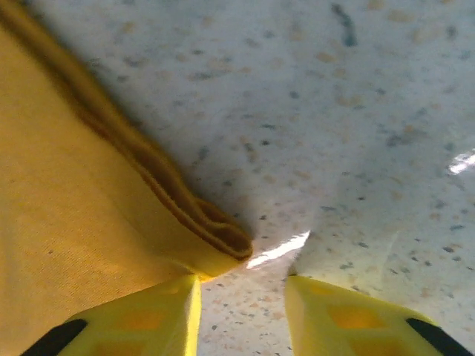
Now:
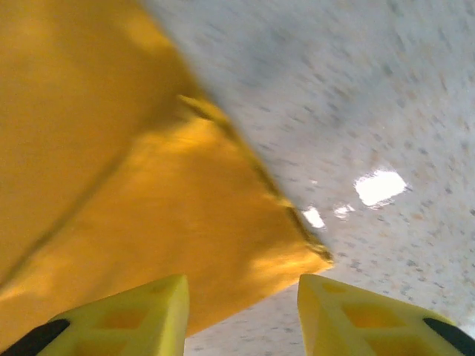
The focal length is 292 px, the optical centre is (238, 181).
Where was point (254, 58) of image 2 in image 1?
[341, 171]
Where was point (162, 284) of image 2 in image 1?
on the gripper
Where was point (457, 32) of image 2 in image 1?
out of view
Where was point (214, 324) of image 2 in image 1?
out of view
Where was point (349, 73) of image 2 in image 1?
out of view
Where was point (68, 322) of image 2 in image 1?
on the gripper
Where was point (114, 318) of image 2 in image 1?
on the gripper
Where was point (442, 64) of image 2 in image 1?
out of view
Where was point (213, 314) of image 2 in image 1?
out of view
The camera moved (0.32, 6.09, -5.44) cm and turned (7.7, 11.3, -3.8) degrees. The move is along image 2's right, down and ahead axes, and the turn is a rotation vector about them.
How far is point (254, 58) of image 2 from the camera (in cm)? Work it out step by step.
In image 1: (341, 171)
Lens distortion: small
Without the rotation = (341, 171) rotated by (-7.7, -11.3, 3.8) degrees = (279, 215)
Disparity in y = 215 - 58 = 157 px
Pixels from centre = 215 - 181 = 34 px
Depth = (focal length · move down - pixels from centre · move ahead) / disparity = (292 · 6.09 - 34 · (-5.44)) / 157 = (1778.28 - (-184.96)) / 157 = 1963.24 / 157 = 12.5 cm
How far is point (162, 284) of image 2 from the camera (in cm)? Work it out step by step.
In image 1: it moves with the camera, so can't triangulate
Depth ≈ 8.2 cm
